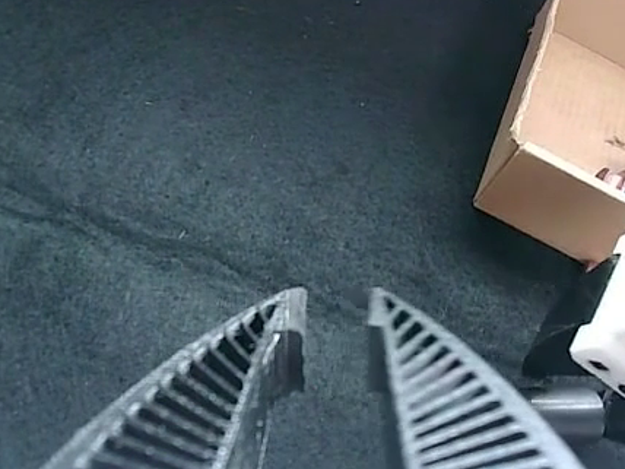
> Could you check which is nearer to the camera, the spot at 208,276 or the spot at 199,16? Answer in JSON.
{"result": "spot at 208,276"}
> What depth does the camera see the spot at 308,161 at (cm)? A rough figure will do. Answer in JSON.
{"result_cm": 22}
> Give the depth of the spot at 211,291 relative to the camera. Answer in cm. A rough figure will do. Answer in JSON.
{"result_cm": 19}
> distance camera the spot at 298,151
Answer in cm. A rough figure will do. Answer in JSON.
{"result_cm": 22}
